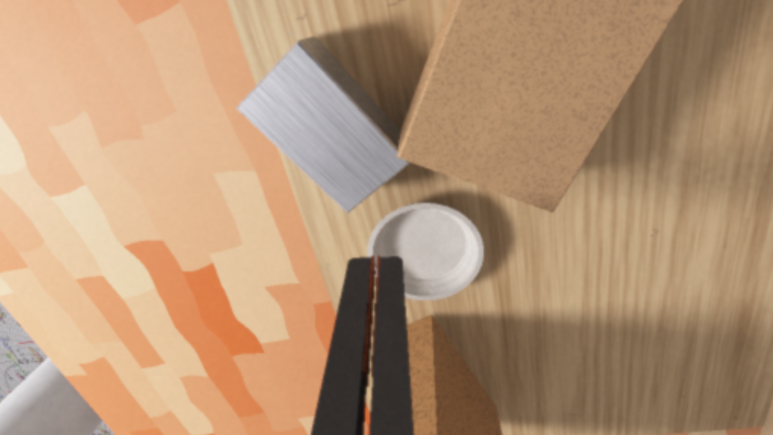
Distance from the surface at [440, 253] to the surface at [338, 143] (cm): 8 centimeters
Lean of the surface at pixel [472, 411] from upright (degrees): 0 deg
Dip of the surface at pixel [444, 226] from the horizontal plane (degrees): 1 deg
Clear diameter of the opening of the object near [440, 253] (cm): 5 centimeters
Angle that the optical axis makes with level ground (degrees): 61 deg
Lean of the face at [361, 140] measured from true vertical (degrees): 90 deg
